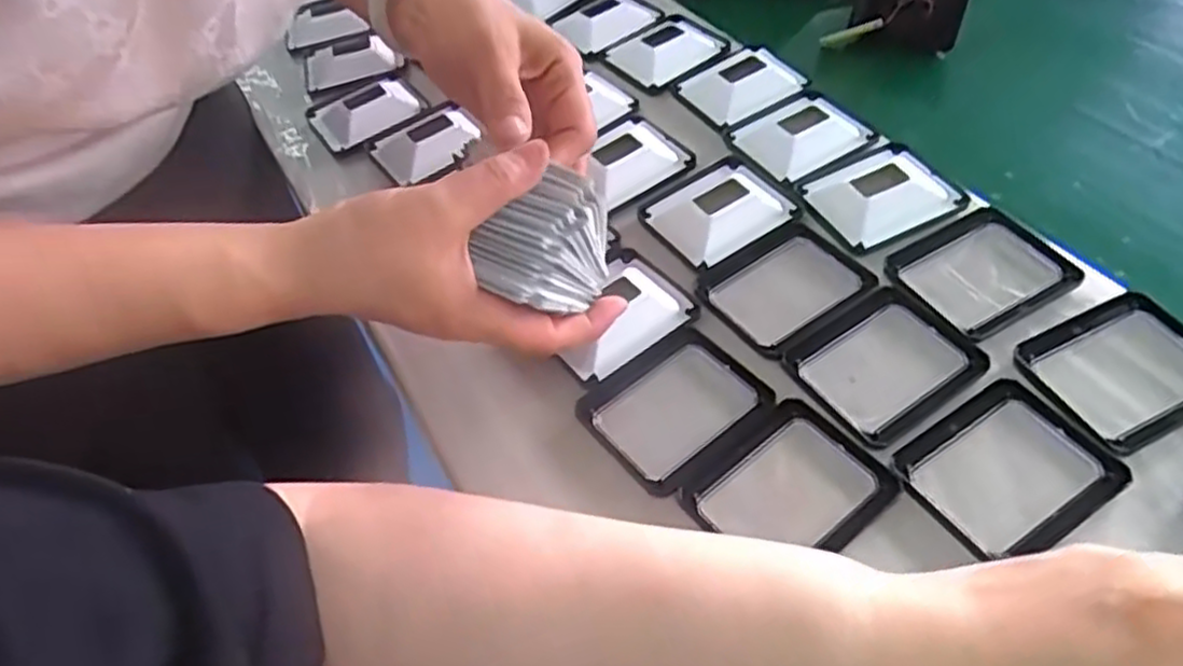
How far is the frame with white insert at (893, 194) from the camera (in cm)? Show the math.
Edge pixels: (801, 188), (965, 197)
Actual size ~ 9.7 cm
Size in the image = sqrt((965 - 801)**2 + (197 - 188)**2) = 164 px
Focal length ~ 790 px
Distance from the camera = focal length * actual size / size in the image = 790 * 9.7 / 164 = 46.7 cm
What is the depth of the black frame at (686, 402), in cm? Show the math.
Edge pixels: (619, 462), (728, 355)
Actual size ~ 7.6 cm
Size in the image = sqrt((728 - 619)**2 + (462 - 355)**2) = 153 px
Distance from the camera = focal length * actual size / size in the image = 790 * 7.6 / 153 = 39.2 cm
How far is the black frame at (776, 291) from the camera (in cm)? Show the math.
Edge pixels: (729, 326), (837, 249)
Actual size ~ 7.2 cm
Size in the image = sqrt((837 - 729)**2 + (326 - 249)**2) = 133 px
Distance from the camera = focal length * actual size / size in the image = 790 * 7.2 / 133 = 42.8 cm
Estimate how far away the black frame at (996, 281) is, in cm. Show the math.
Edge pixels: (885, 266), (1083, 275)
Actual size ~ 10.7 cm
Size in the image = sqrt((1083 - 885)**2 + (275 - 266)**2) = 198 px
Distance from the camera = focal length * actual size / size in the image = 790 * 10.7 / 198 = 42.7 cm
